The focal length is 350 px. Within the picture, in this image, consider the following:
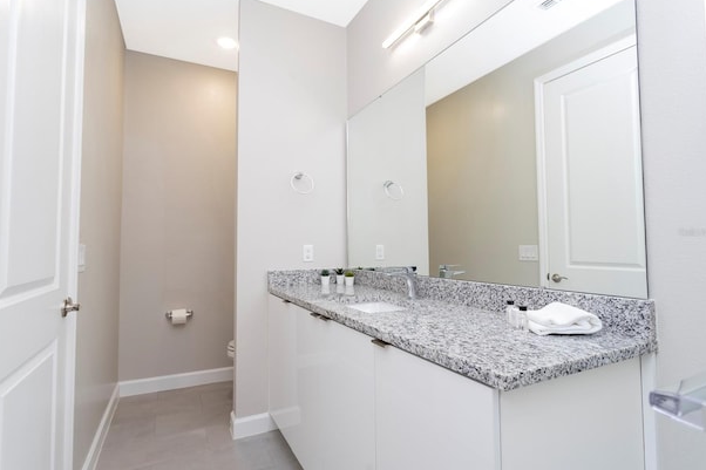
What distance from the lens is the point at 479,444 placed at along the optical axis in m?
0.75

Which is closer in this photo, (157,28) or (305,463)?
(305,463)

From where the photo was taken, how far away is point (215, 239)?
10.0 ft

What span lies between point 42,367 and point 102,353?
112 centimetres

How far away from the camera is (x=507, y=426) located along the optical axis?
745mm

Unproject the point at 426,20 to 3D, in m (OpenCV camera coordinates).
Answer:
(0.38, -1.12, 1.80)

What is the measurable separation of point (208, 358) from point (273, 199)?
1.66 metres

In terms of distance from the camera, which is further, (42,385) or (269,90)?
(269,90)

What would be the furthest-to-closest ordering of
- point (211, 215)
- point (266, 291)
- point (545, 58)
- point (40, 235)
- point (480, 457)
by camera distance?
point (211, 215), point (266, 291), point (545, 58), point (40, 235), point (480, 457)

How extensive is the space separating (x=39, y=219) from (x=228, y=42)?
2.17m

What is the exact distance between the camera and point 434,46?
1.79 metres

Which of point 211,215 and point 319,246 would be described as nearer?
point 319,246

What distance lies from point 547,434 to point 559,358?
17 cm

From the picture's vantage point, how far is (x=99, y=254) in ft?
6.36

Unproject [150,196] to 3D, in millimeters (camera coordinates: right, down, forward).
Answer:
(-1689, -324, 2835)

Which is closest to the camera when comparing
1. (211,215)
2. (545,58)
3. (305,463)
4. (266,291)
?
(545,58)

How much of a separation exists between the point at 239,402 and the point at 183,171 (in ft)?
6.39

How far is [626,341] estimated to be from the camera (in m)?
0.97

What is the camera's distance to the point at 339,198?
2.50m

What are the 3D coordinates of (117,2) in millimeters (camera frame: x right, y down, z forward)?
(-1552, -1532, 2226)

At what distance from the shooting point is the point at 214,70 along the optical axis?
121 inches

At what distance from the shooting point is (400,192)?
2.09 m

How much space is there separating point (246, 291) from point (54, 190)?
1151 mm
